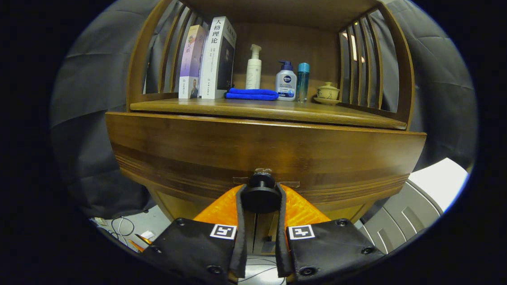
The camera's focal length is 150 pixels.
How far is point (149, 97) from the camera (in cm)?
24.7
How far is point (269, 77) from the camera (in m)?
0.509
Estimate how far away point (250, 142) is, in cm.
14.8
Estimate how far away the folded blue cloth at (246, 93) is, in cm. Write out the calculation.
Real size: about 13.5 cm
Edges: (225, 93), (278, 95)
Apparent size = sqrt((278 - 225)^2 + (95 - 93)^2) = 53 px
Depth = focal length * real size / apparent size = 150 * 13.5 / 53 = 38.2 cm
